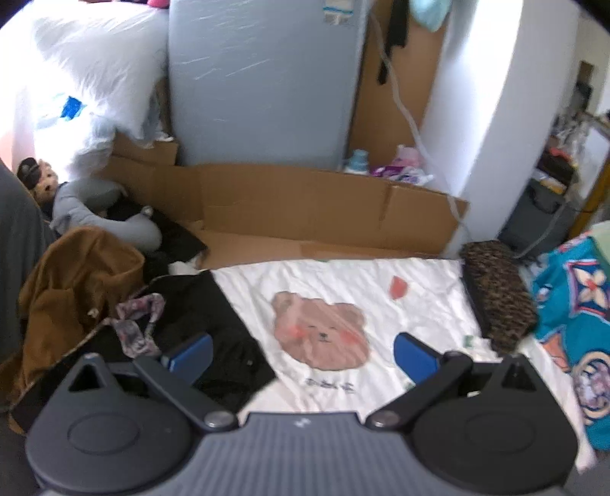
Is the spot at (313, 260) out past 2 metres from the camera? no
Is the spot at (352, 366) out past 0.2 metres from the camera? yes
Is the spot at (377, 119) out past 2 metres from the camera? no
